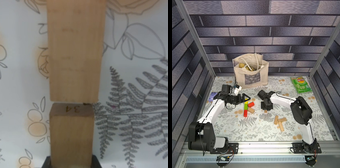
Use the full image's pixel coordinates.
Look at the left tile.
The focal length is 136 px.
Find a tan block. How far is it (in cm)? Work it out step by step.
Position in the image: (70, 142)
Opposite edges: (51, 154), (92, 154)
Apparent size = 92 − 51 = 41 px
True size ≈ 2.4 cm
Distance = focal length × true size / apparent size = 136 × 2.4 / 41 = 8.0 cm
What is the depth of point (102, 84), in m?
0.081
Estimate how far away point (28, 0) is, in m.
0.069
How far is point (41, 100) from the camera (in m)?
0.086
